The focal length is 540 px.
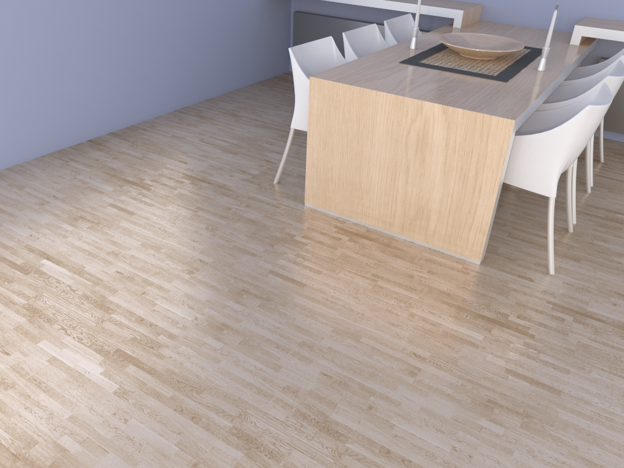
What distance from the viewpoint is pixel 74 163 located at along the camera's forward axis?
3379 mm

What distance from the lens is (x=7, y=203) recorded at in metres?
2.90

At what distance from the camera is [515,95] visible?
252 cm

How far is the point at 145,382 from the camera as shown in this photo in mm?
1866

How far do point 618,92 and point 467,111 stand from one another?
91.7 inches

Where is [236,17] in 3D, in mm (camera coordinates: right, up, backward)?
(-643, 1835, -4577)

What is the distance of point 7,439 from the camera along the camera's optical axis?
1.65m

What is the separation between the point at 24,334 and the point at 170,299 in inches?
21.7

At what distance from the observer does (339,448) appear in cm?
167

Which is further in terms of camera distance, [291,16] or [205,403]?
[291,16]

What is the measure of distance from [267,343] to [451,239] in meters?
1.08

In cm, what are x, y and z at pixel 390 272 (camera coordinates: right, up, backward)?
(36, -18, -250)

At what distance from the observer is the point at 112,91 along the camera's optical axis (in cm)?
375

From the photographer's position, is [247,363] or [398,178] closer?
[247,363]

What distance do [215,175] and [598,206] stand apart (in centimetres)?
229

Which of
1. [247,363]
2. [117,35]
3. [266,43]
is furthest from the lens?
[266,43]

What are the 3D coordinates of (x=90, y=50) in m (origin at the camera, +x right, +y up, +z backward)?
(-1.44, 1.19, -3.51)

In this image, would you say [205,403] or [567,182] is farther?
[567,182]

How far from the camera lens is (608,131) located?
4160 millimetres

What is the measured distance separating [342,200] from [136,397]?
149cm

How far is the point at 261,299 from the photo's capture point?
229 centimetres

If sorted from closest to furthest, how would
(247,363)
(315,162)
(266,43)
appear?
(247,363) < (315,162) < (266,43)

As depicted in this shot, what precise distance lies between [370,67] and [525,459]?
78.9 inches
